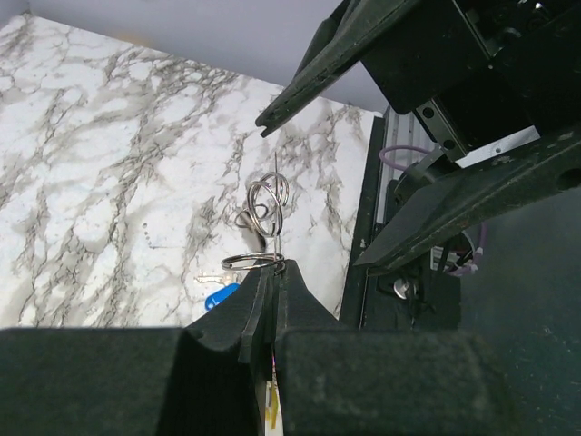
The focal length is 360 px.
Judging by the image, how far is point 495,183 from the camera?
0.129 m

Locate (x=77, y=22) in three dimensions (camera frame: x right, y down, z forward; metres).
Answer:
(-0.433, -0.401, 0.705)

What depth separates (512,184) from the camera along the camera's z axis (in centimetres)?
12.8

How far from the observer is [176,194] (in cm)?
50.1

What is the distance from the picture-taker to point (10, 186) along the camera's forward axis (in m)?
0.467

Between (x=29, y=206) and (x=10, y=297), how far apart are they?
0.412 ft

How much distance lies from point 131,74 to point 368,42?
635mm

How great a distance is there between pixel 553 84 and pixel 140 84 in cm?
63.6

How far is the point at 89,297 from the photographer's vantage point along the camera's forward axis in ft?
1.322

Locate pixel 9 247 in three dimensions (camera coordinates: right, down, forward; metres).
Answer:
(-0.340, 0.030, 0.421)

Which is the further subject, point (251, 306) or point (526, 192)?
point (526, 192)

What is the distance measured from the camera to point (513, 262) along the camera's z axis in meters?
0.526

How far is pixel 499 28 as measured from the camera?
142mm

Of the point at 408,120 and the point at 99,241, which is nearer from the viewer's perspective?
the point at 99,241

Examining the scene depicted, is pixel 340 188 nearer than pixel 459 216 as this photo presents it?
No

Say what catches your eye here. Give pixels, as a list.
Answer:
- keyring (251, 262)

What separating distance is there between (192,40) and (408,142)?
1.485 feet

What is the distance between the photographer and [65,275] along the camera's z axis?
0.413 metres
